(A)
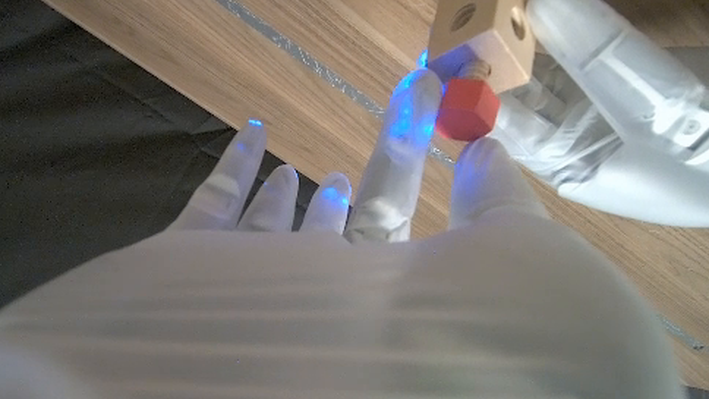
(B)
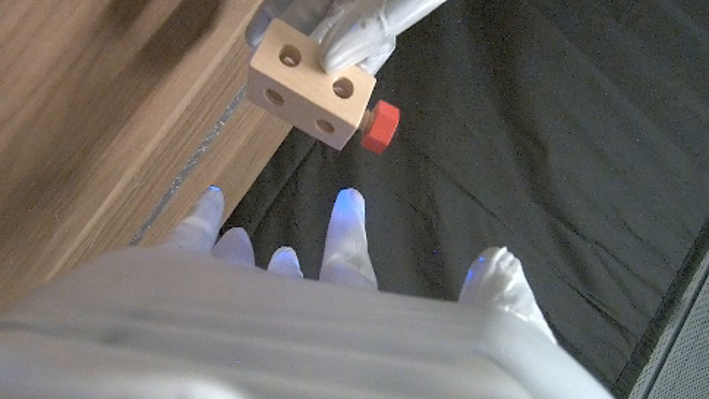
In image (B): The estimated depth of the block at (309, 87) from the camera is 0.166 meters.
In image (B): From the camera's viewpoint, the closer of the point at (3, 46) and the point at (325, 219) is the point at (3, 46).
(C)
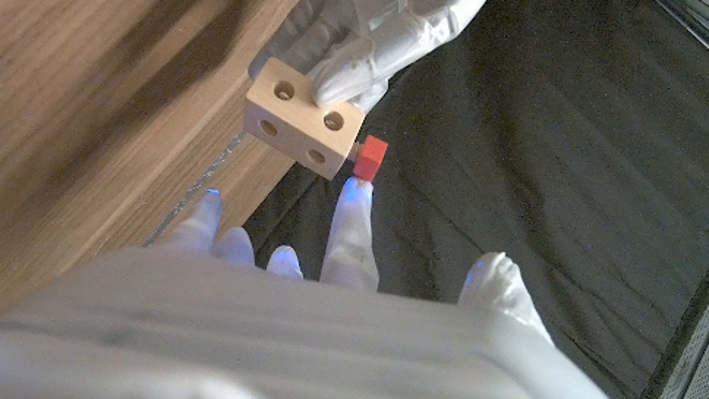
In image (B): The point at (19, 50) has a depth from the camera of 0.143 meters.
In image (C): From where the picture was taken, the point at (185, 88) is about 0.260 meters away.
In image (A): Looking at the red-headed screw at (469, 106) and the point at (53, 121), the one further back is the point at (53, 121).
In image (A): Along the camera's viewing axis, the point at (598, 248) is 0.460 meters out.
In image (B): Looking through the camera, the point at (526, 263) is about 0.687 meters away.
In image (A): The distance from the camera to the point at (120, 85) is 0.507 meters.
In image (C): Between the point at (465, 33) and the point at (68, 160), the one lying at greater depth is the point at (465, 33).
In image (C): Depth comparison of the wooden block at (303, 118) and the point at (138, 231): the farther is the point at (138, 231).
